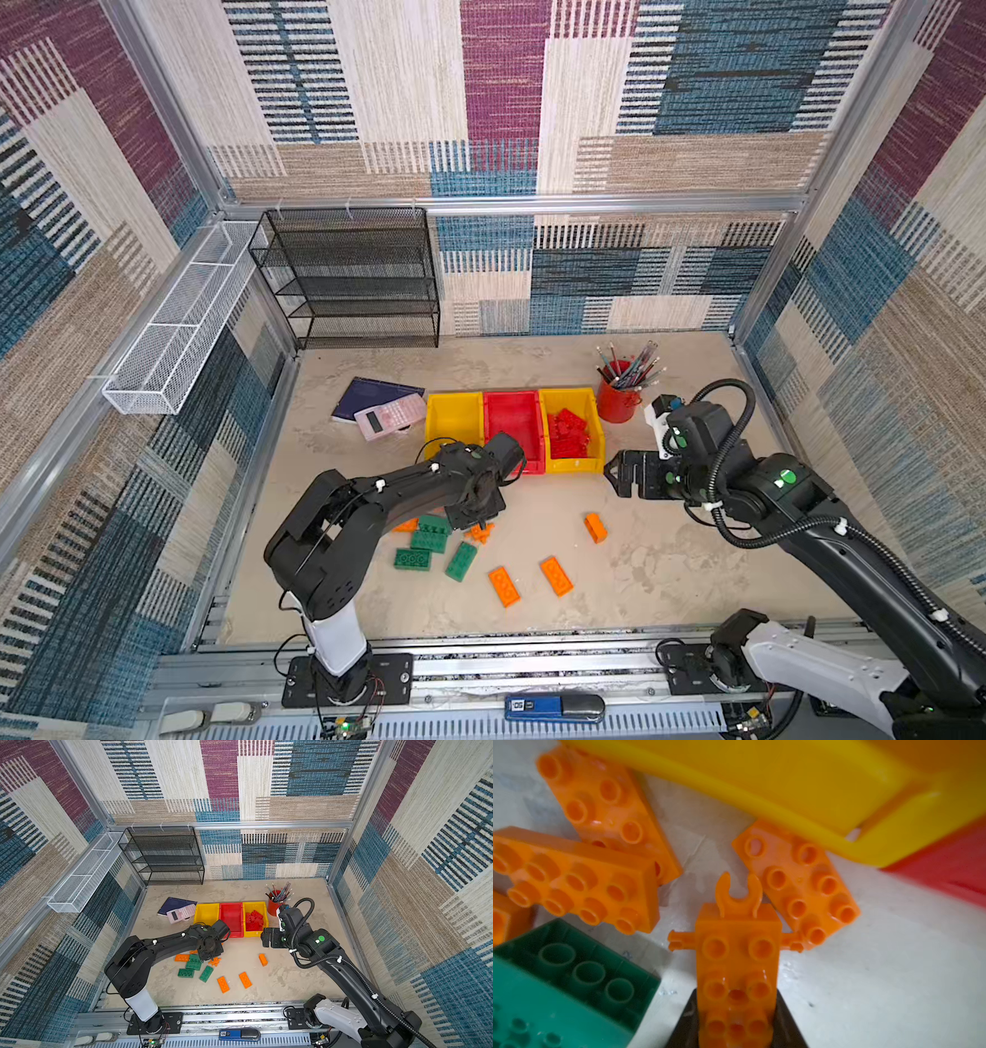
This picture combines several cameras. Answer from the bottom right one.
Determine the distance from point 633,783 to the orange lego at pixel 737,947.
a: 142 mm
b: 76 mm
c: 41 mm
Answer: b
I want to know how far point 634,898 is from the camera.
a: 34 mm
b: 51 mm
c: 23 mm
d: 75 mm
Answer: d
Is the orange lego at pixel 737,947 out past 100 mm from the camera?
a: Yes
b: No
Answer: b
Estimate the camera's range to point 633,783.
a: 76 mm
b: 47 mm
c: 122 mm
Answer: a
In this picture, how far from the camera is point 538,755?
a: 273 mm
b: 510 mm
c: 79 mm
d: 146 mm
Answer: c
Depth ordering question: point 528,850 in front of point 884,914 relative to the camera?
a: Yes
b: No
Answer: a
